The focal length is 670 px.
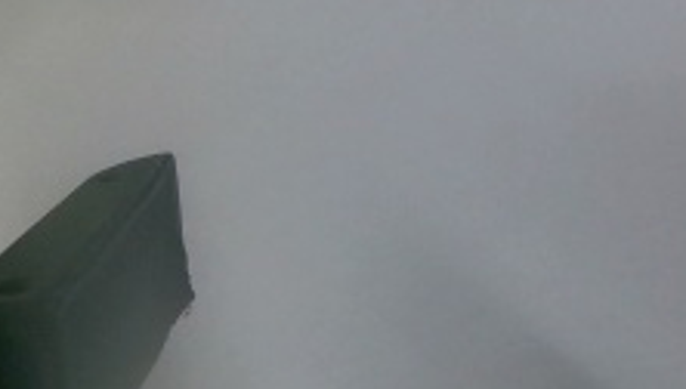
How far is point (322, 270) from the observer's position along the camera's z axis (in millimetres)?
172

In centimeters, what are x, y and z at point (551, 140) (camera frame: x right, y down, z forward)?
(5.7, -1.5, 18.0)

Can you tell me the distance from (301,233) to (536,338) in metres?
0.066

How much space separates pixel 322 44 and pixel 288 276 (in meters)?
0.088

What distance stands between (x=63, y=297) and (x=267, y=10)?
19.0 centimetres

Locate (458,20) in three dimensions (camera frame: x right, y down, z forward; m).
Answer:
(0.038, -0.058, 0.216)

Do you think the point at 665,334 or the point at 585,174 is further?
the point at 585,174

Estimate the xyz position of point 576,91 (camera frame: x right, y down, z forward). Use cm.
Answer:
(6.7, -3.0, 18.8)

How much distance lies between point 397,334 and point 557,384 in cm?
3.7

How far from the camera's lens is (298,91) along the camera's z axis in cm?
21.3

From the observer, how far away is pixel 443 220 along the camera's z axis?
0.567 ft

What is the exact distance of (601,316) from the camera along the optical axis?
149mm

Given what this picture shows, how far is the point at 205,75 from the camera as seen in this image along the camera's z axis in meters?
0.228

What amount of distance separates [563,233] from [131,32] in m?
0.174

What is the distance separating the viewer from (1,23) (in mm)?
273

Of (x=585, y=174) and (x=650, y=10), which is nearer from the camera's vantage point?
(x=585, y=174)

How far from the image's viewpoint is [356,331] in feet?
0.526

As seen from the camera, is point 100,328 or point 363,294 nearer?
point 100,328

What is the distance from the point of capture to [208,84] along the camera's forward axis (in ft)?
0.736

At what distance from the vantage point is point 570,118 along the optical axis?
7.20 inches

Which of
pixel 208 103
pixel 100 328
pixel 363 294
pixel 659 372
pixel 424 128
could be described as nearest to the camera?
pixel 100 328

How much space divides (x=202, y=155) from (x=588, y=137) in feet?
0.368

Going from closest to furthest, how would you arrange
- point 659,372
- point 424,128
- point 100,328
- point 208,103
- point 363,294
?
point 100,328, point 659,372, point 363,294, point 424,128, point 208,103
